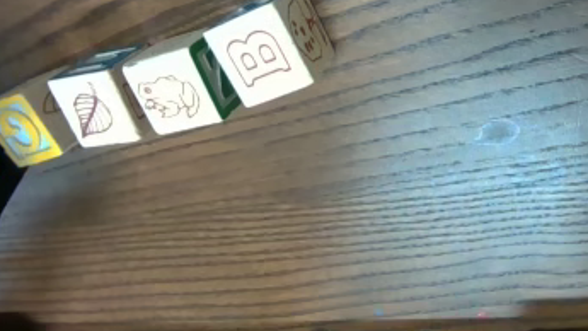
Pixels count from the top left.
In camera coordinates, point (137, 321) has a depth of 352 millimeters.
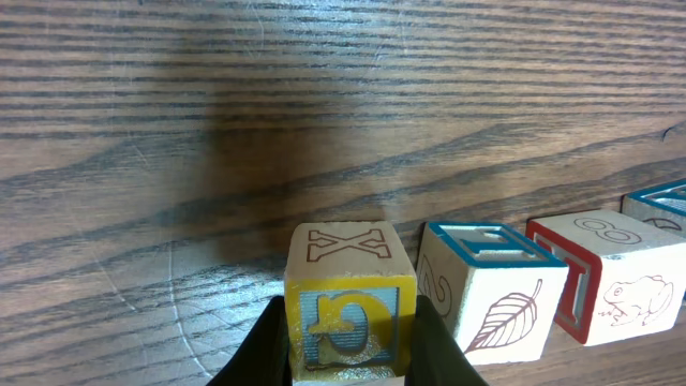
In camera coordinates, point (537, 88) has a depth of 105 millimeters.
